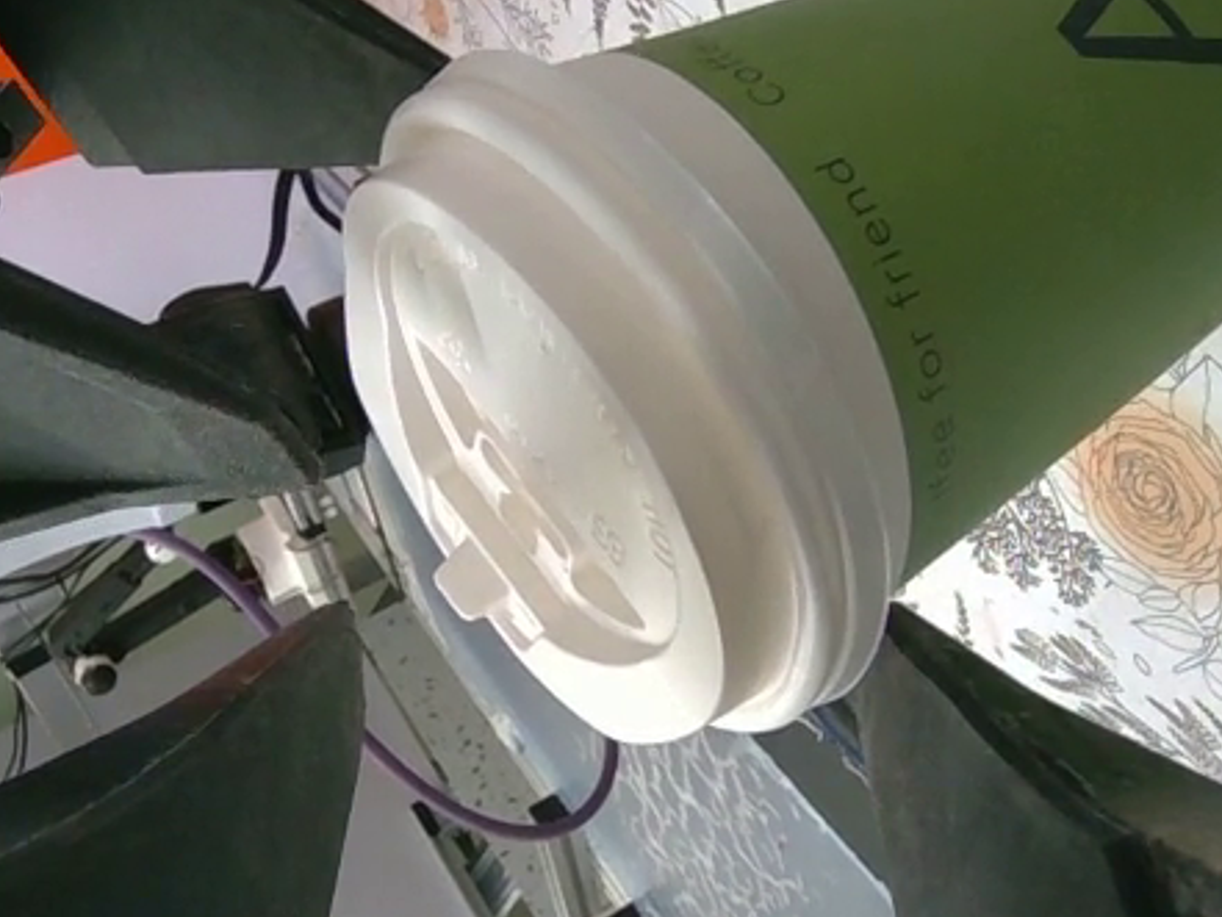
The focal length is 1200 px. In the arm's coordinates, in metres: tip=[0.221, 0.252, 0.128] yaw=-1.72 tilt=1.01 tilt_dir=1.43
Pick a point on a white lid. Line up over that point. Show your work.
White lid: at (624, 497)
Where the gripper would land: (609, 615)
Error right in the image ≈ 0.007 m
Error up in the image ≈ 0.030 m
Image right, in the arm's axes = (cos(yaw), sin(yaw)) = (cos(-1.72), sin(-1.72)) = (-0.149, -0.989)
Image up, in the arm's axes = (-sin(yaw), cos(yaw)) = (0.989, -0.149)
Move = error right × image right + error up × image up = 0.007 × (-0.149, -0.989) + 0.030 × (0.989, -0.149) = (0.029, -0.011) m
Goal = tip + move = (0.221, 0.252) + (0.029, -0.011) = (0.250, 0.241) m
Distance to move = √(0.029² + (-0.011)²) = 0.031 m
Lined up before moving (within 0.02 m)? 0.031 ≥ 0.02, so no
